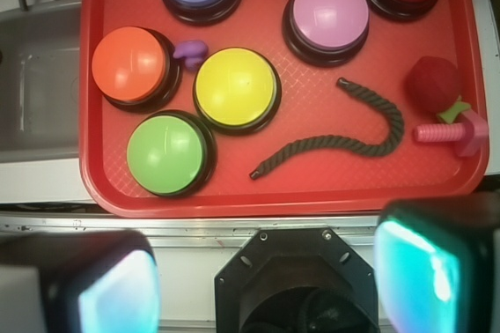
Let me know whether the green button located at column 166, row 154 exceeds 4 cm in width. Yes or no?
yes
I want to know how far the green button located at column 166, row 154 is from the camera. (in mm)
approx. 260 mm
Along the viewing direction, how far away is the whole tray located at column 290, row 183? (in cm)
approx. 30.2 cm
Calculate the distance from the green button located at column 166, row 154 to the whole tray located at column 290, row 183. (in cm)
approx. 12.6 cm
